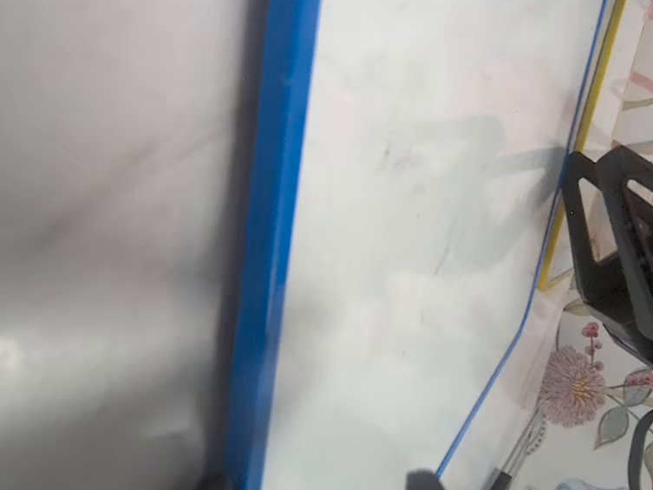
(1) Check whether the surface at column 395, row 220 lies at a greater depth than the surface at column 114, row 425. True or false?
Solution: true
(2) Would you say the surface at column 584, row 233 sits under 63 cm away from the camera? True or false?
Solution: true
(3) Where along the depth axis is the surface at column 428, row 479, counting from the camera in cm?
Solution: 9.5 cm
